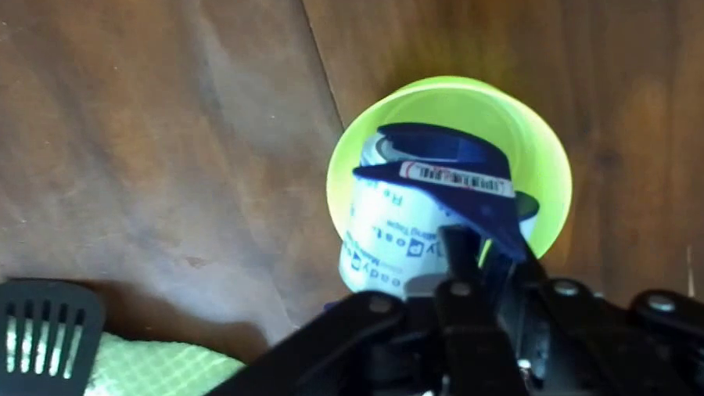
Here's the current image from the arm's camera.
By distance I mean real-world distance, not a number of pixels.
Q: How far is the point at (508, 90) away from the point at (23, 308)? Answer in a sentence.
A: In the real scene, the point at (508, 90) and the point at (23, 308) are separated by 36.6cm, point to point.
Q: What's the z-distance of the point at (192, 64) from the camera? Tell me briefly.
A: The point at (192, 64) lies at roughly 32.0cm from the camera.
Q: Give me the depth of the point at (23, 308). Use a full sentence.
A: The distance from the camera to the point at (23, 308) comes out to 42.2cm.
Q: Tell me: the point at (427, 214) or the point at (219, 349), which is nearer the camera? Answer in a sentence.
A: Weighing the point at (427, 214) against the point at (219, 349) for camera distance, the nearer is the point at (427, 214).
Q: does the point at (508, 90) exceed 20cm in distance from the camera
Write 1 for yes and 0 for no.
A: 1
